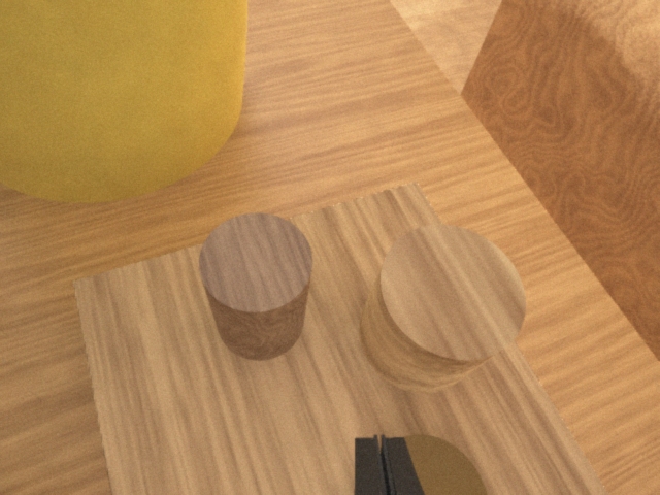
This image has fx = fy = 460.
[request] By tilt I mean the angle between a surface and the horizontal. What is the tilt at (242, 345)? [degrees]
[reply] 90
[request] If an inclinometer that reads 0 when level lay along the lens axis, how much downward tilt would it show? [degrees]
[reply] 60
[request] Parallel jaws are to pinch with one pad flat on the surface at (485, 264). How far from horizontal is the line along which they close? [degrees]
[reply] 90
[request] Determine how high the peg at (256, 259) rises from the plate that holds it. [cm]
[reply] 5.2
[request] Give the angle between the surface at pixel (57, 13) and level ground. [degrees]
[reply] 89
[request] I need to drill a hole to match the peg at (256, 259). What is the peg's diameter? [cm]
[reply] 3.6
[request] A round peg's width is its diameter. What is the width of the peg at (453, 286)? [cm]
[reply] 5.0
